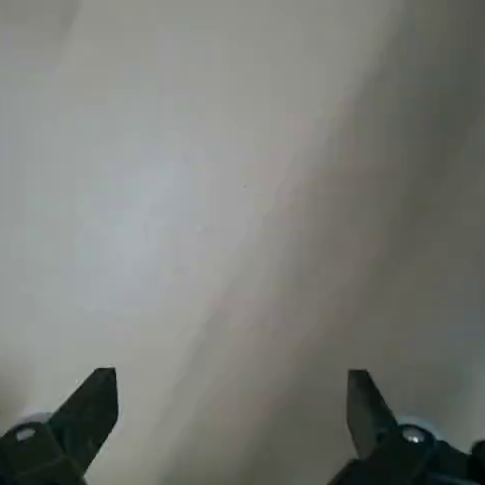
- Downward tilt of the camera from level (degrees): 77
